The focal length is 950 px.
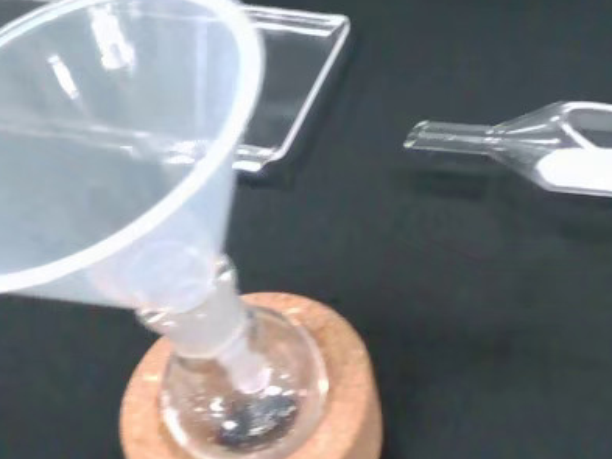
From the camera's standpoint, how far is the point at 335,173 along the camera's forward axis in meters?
0.397

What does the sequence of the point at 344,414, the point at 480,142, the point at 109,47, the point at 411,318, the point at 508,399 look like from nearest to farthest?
1. the point at 109,47
2. the point at 344,414
3. the point at 508,399
4. the point at 411,318
5. the point at 480,142

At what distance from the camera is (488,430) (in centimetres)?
31.1

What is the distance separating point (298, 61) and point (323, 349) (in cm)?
18.0

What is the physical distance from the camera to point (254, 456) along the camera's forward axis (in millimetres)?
283

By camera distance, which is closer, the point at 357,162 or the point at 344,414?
the point at 344,414

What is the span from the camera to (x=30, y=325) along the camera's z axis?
372mm

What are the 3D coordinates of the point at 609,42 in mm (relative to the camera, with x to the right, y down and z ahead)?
(137, -84, 419)

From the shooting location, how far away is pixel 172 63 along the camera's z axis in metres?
0.236

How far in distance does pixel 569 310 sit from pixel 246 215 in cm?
13.5

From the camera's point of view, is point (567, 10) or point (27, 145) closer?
point (27, 145)

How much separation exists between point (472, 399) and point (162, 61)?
0.517 feet

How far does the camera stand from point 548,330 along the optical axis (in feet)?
1.086

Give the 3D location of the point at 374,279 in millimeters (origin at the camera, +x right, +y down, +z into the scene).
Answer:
(26, 19, 359)

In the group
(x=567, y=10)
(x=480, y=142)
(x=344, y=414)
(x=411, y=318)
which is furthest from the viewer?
(x=567, y=10)

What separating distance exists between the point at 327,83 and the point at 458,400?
17.2 centimetres

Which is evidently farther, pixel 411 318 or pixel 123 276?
pixel 411 318

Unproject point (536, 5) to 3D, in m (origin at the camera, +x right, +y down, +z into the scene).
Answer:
(0.109, -0.107, 0.444)

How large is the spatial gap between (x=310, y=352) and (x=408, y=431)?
0.153 feet

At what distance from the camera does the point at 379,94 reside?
423mm

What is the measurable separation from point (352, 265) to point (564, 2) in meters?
0.178

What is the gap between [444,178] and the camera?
15.14 inches

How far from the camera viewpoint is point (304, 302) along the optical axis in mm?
318
